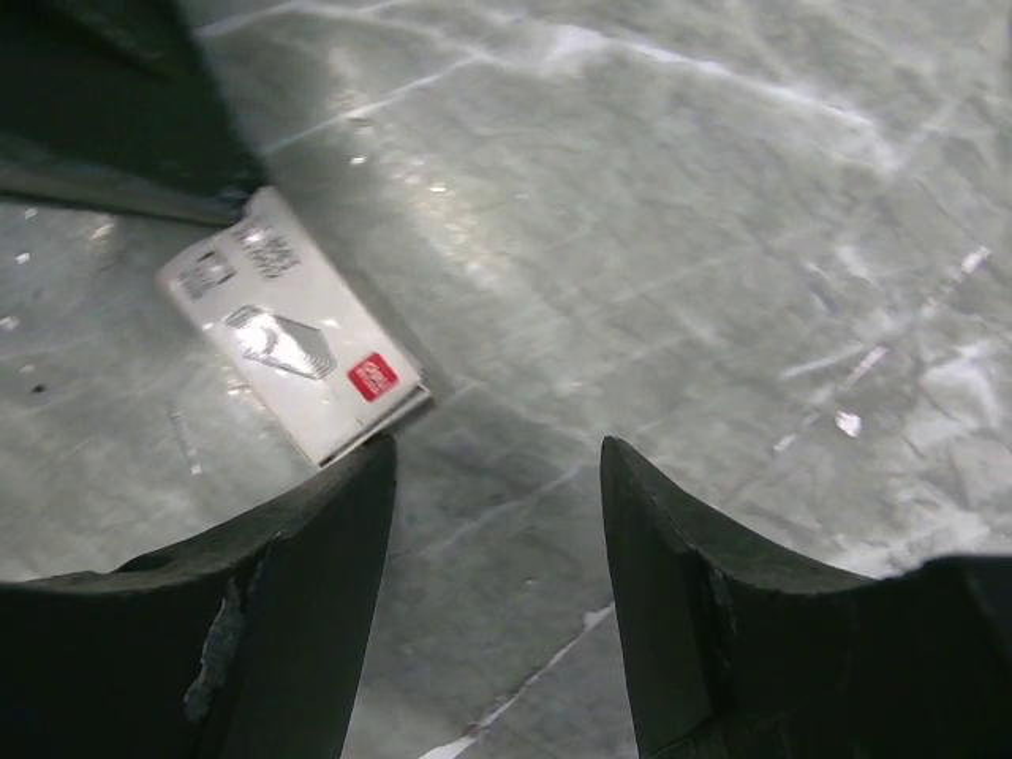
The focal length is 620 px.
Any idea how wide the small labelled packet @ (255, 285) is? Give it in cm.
Somewhere near 3 cm.
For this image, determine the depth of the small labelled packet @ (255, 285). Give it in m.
That's 0.13 m.
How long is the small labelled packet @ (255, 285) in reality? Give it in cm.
Estimated 5 cm.
